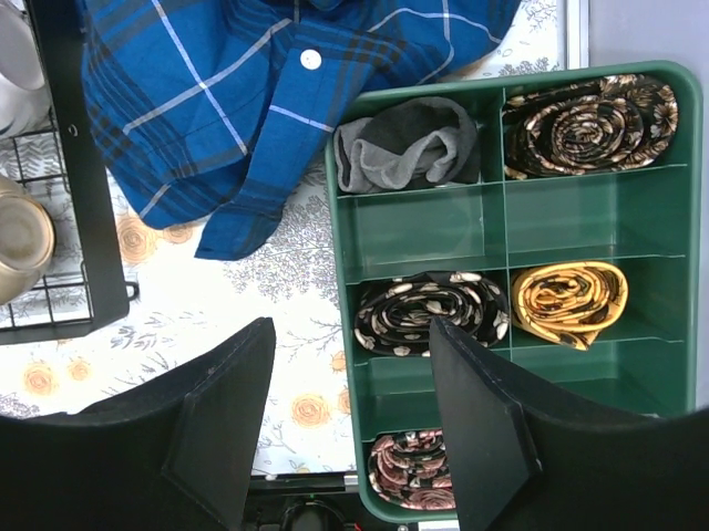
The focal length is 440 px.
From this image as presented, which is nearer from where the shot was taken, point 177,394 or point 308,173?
point 177,394

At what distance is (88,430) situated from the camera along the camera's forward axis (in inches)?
1.84

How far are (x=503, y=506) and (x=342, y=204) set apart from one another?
253 mm

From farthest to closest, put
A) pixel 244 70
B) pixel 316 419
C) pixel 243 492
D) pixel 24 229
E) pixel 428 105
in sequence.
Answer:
pixel 316 419
pixel 24 229
pixel 428 105
pixel 244 70
pixel 243 492

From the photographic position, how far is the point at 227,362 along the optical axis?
0.326 feet

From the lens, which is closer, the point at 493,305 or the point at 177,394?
the point at 177,394

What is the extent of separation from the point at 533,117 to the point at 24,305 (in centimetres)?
45.9

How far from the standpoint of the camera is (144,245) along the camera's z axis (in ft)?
1.258

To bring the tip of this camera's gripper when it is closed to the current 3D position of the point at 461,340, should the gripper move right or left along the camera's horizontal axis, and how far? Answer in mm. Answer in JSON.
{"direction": "right", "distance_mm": 30}

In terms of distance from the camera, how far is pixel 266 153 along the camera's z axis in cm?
25.5

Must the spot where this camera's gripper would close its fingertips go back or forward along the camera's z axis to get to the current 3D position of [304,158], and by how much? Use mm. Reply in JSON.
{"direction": "forward", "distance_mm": 116}

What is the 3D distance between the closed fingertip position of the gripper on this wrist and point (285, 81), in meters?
0.177

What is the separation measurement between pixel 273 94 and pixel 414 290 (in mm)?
165

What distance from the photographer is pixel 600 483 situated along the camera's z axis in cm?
5.1

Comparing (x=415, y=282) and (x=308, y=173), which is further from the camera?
(x=308, y=173)

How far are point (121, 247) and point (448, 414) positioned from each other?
1.174 feet

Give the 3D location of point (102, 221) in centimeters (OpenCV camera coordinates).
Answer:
(-20.0, -3.9, 34.2)

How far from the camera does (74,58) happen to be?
0.325 m

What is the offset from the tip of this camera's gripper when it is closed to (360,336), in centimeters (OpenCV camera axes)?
(0.5, 2.9, 16.6)

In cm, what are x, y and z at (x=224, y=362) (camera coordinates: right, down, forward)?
(-3.0, 2.1, 9.9)

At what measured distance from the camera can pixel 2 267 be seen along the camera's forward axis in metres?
0.298

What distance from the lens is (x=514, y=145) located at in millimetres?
314

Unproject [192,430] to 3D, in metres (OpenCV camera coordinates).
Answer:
(-0.028, 0.028, 0.076)

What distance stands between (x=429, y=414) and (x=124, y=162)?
0.299m

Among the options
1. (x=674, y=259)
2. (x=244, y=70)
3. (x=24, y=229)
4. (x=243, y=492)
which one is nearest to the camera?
(x=243, y=492)

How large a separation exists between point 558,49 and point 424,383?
298 mm

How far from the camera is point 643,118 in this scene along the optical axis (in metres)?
0.297
